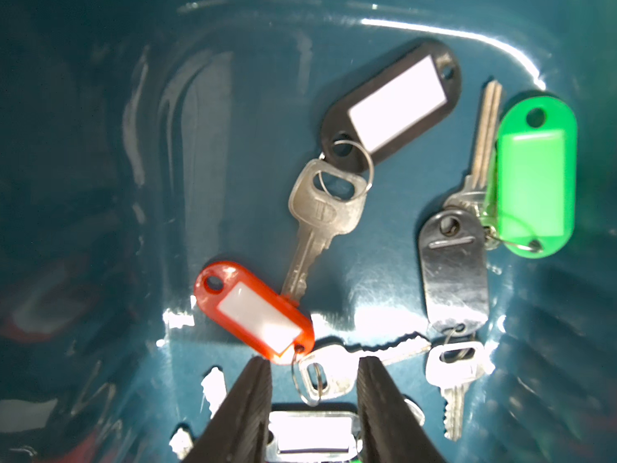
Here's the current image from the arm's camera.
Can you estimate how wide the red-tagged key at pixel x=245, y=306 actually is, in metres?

That'd be about 0.021 m.

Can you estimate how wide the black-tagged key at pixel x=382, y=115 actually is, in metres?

That'd be about 0.022 m.

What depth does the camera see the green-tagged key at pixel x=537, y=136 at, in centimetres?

About 8.9 cm.

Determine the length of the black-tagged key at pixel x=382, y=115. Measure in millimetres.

Maybe 49 mm.

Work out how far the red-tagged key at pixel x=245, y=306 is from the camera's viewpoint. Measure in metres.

Somewhere near 0.098 m.

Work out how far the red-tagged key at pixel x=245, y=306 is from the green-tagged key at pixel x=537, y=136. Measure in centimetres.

~11.0 cm

